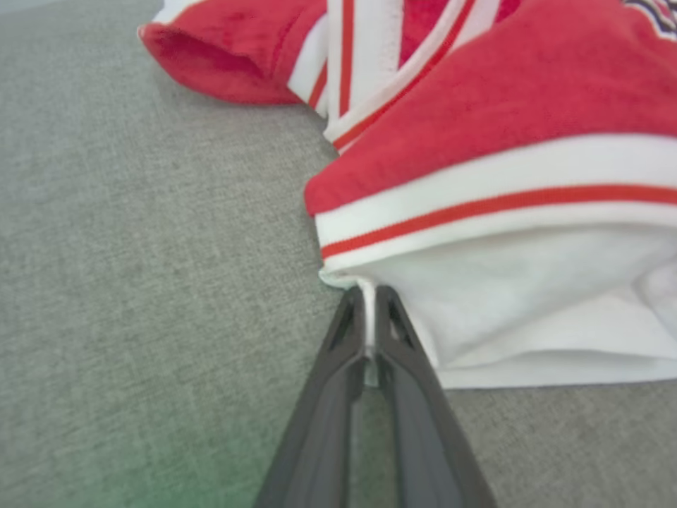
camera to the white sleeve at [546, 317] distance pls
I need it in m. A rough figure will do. 0.08 meters
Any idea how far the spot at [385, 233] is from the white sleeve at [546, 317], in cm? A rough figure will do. 4 centimeters
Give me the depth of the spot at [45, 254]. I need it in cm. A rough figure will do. 10 centimeters
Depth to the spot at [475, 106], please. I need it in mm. 74 millimeters
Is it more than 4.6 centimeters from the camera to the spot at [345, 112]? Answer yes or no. Yes
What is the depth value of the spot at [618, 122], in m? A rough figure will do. 0.06 meters
